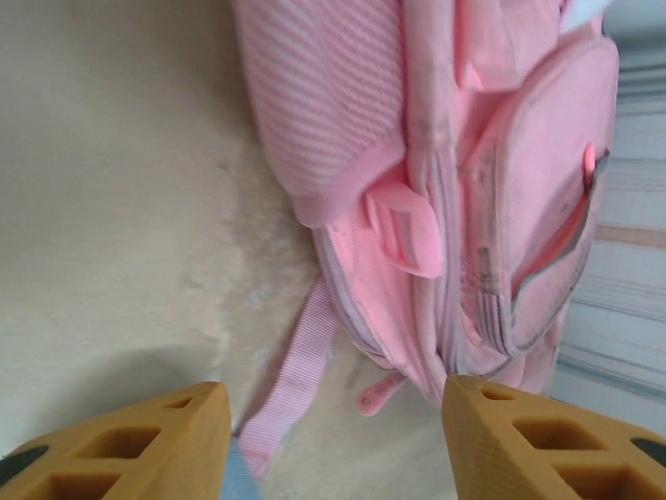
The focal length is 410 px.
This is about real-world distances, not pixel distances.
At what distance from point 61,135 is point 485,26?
138 mm

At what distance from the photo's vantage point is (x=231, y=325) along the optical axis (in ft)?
0.551

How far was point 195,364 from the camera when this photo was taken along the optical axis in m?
0.158

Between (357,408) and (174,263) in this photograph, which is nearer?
(174,263)

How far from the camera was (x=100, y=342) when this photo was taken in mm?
131

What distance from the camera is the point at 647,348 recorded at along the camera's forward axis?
1.981 feet

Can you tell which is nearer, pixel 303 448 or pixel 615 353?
pixel 303 448

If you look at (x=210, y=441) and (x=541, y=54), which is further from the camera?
(x=541, y=54)

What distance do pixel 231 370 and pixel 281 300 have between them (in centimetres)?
3.7

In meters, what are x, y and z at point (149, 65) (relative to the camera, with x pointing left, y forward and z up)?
(0.057, 0.128, 0.058)

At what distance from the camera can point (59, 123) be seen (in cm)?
11.3

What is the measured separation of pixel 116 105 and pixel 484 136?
0.137 meters

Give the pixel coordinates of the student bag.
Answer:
(416,188)

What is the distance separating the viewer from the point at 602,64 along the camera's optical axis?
248mm

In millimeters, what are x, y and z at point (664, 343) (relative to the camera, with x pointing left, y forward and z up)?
(-496, 592, -141)

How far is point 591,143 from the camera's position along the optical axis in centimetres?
26.3

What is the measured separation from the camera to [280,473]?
0.671ft

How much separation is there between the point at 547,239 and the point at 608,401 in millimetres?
563
